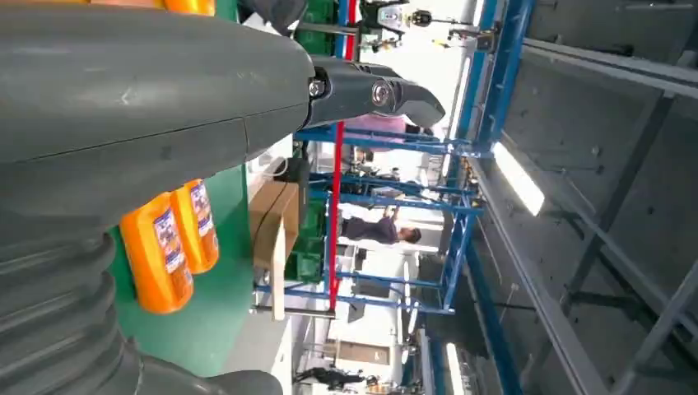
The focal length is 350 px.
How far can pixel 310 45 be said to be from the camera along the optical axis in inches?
88.69

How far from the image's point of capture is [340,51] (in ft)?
7.36

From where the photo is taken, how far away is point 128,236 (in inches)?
19.50
